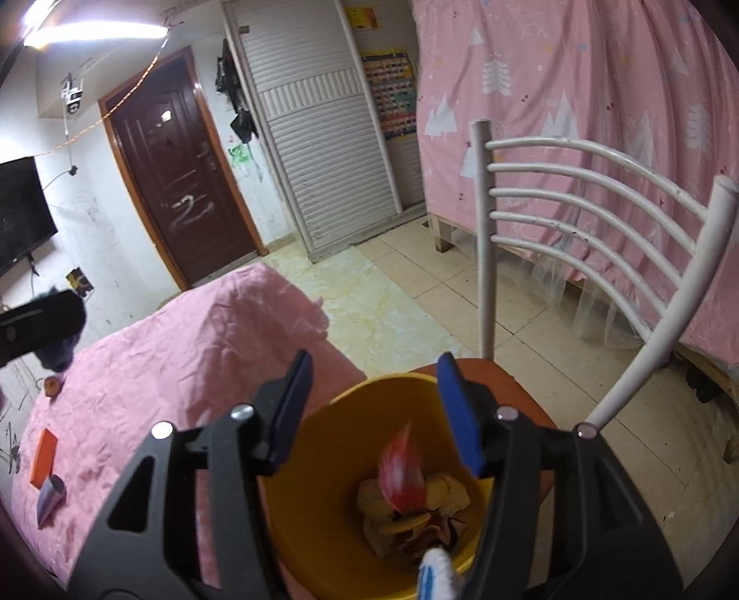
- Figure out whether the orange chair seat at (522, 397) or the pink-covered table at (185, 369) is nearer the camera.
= pink-covered table
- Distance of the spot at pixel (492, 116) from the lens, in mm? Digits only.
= 916
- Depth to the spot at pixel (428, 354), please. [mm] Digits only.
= 1108
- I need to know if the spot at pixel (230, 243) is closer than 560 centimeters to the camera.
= yes
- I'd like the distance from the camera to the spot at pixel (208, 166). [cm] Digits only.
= 186.6
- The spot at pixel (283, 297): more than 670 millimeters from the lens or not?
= no
